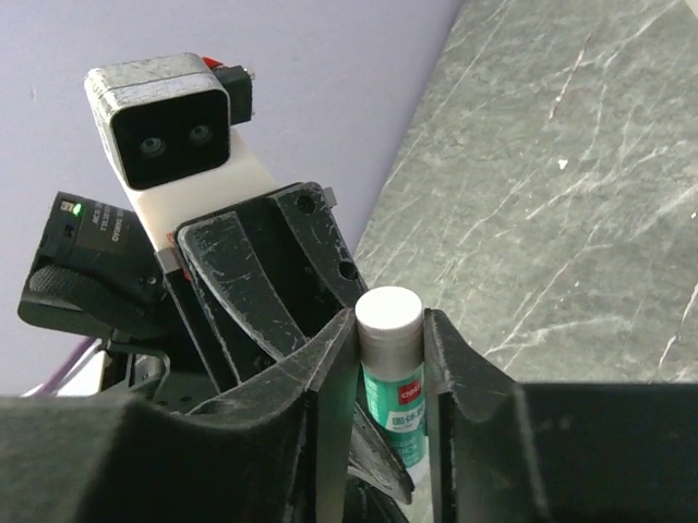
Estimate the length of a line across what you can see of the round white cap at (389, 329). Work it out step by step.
True size ~ 2.8 cm
Endpoints: (389, 287), (389, 380)
Size in pixels = 380 - 287 = 93 px
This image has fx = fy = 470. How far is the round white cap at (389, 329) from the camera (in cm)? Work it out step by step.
Distance from the camera = focal length * true size / size in pixels = 470 * 2.8 / 93 = 14.2 cm
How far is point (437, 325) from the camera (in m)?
0.12
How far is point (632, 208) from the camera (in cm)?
43.0
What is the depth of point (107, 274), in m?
0.23
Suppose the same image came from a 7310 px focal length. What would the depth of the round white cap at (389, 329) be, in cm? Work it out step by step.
Distance from the camera = focal length * true size / size in pixels = 7310 * 2.8 / 93 = 220.1 cm
